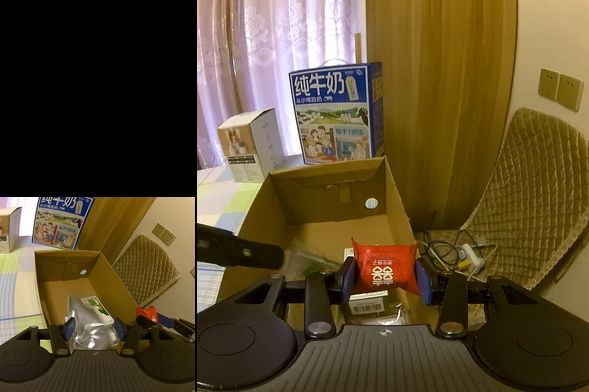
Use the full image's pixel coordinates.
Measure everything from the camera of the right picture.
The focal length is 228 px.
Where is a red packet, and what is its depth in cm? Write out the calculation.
Location: (386, 265)
Endpoints: (384, 290), (386, 245)
Size in the image = √((386 - 384)² + (290 - 245)²) = 45 px
Real size ≈ 2.8 cm
Depth = focal length × real size / size in the image = 228 × 2.8 / 45 = 14.2 cm
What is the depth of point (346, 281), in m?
0.105
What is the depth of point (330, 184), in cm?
38.9
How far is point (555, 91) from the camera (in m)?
0.435
